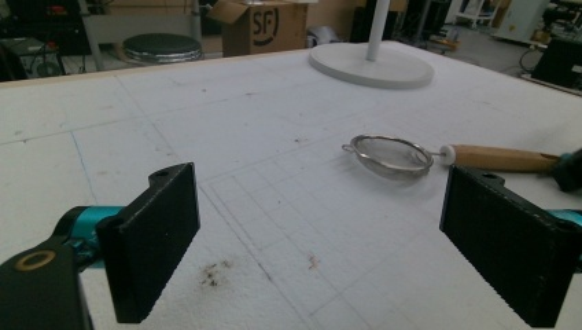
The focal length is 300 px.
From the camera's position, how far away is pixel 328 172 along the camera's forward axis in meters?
0.26

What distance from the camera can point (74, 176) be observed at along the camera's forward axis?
22.0 cm

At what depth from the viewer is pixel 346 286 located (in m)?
0.16

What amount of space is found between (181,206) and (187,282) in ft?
0.28

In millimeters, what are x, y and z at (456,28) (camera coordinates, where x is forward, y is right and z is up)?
(3723, 2106, 1718)

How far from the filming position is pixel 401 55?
572mm

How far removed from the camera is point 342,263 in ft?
0.58

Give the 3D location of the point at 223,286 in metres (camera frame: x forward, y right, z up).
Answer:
(0.156, -0.035, -0.064)

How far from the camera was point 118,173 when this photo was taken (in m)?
0.23

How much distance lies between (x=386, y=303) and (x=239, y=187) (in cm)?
12.7

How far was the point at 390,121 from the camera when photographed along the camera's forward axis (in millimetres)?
358

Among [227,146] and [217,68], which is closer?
[227,146]

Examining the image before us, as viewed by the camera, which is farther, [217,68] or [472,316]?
[217,68]

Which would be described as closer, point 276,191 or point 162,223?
point 162,223

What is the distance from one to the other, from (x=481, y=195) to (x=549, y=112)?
0.51 m

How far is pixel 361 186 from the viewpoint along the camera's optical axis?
0.25 metres

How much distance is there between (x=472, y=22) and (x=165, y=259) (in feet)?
15.79

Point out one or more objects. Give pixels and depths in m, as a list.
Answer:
- strainer (390, 153): 0.297 m
